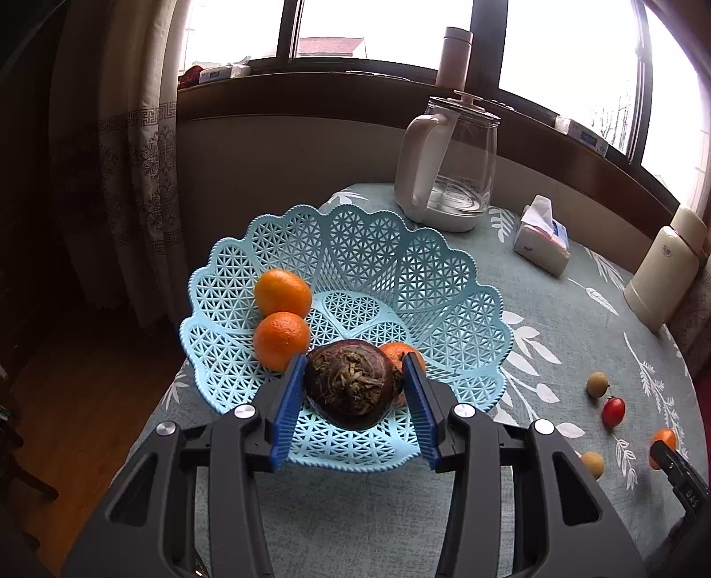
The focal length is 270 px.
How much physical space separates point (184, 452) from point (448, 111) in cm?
39.9

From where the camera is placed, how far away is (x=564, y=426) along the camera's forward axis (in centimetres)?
16.3

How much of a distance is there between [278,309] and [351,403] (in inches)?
3.92

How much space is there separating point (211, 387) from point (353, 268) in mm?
167

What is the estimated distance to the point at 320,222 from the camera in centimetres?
24.3

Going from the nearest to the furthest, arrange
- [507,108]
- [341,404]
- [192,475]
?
[192,475]
[341,404]
[507,108]

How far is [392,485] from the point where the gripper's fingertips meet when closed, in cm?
8.3

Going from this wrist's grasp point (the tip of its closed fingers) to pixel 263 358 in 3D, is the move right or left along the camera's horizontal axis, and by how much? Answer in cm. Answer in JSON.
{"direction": "left", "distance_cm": 5.6}

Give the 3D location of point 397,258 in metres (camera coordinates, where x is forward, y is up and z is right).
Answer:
(0.250, 0.030, 0.041)

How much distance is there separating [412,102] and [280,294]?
52.3 cm

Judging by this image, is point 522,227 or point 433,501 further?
point 522,227

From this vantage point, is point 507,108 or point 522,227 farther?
point 507,108

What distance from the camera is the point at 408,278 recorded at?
9.62 inches

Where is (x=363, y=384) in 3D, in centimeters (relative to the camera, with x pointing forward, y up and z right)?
(10.7, -3.8, 0.4)

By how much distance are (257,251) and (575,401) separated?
0.324 meters

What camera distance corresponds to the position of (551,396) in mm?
185

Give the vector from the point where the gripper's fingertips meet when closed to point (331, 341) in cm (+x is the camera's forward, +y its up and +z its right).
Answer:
(7.4, -0.2, -1.6)

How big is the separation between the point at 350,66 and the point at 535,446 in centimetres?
80.5

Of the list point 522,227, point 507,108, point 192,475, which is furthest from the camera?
point 507,108

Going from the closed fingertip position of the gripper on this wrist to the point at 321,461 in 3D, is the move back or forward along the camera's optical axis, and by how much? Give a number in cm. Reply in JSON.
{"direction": "back", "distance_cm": 2.8}

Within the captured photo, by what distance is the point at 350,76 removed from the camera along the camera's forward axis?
46.2 cm

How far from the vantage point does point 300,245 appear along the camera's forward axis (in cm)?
23.9

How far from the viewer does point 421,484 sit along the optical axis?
0.133 metres

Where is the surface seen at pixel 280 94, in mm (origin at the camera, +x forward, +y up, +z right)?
(517, 475, -176)

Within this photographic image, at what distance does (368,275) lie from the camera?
25.2cm

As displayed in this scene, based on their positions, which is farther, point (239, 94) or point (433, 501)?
point (239, 94)

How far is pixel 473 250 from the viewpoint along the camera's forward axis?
34.5 cm
